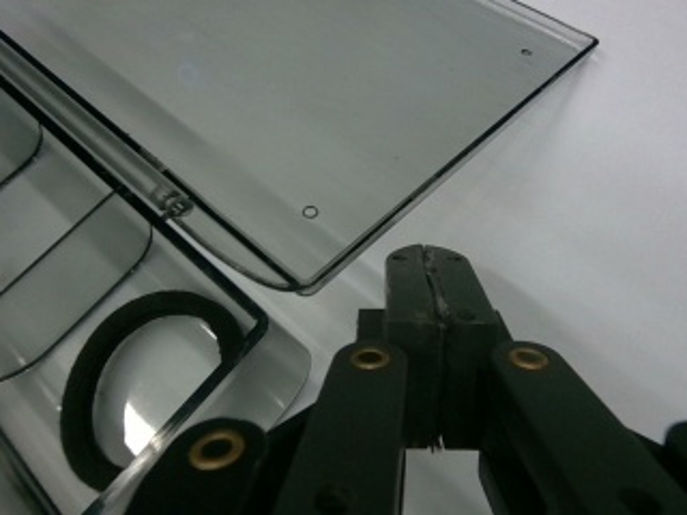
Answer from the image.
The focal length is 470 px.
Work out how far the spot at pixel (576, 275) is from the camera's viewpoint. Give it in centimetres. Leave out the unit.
11.3
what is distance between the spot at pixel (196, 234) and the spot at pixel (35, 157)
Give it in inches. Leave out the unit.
4.2
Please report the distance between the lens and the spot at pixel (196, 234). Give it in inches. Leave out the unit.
3.3
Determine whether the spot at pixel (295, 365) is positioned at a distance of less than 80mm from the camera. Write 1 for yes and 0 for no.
0
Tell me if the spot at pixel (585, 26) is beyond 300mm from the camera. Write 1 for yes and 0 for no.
0
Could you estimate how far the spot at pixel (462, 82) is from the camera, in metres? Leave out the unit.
0.142
